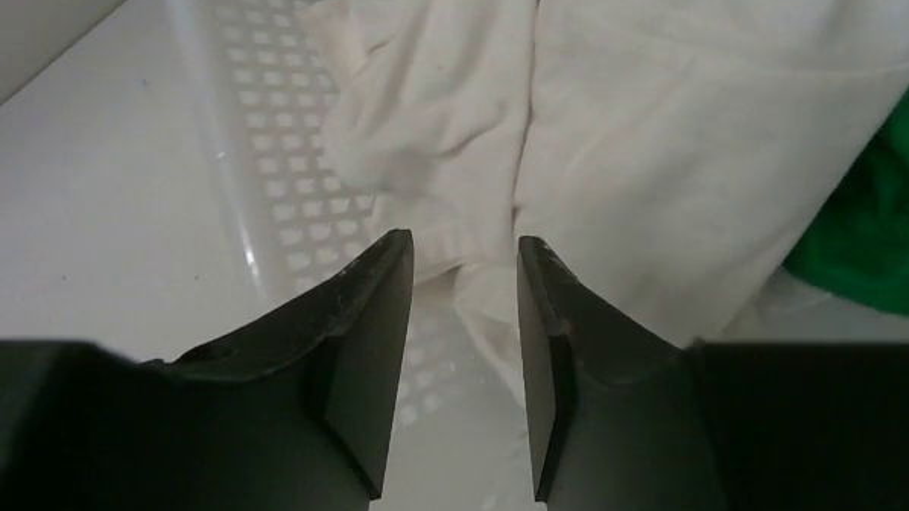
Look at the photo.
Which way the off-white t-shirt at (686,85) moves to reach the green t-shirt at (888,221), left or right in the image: right.
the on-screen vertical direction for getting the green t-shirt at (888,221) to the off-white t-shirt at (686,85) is up
